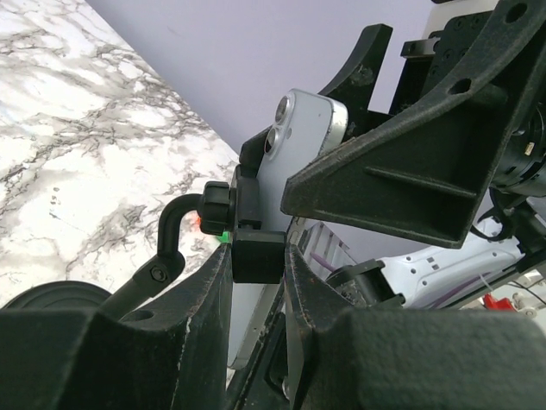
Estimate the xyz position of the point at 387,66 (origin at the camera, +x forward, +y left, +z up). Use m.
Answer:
(0.578, -0.197, 0.236)

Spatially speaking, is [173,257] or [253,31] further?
[253,31]

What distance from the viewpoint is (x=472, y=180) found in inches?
5.49

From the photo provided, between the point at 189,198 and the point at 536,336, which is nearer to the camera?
the point at 536,336

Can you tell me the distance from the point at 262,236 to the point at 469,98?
0.316ft

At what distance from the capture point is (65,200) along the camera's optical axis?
1.167ft

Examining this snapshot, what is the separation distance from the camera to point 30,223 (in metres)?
0.315

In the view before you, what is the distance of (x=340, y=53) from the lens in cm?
59.4

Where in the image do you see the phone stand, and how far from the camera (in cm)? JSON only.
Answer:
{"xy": [169, 248], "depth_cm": 19.6}

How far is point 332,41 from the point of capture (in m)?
0.591

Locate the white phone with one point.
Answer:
[293, 170]

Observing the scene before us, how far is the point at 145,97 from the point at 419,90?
19.95 inches

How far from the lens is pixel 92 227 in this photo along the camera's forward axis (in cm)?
35.8

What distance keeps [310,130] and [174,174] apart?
0.398m

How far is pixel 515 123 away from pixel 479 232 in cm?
34.1

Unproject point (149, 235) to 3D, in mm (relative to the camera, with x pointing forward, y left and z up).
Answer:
(404, 148, -36)

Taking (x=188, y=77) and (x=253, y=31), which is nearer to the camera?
(x=253, y=31)

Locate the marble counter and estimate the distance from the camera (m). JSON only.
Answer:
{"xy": [74, 153], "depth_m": 0.403}

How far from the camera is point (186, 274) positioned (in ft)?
1.331

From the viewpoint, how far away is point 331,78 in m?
0.612
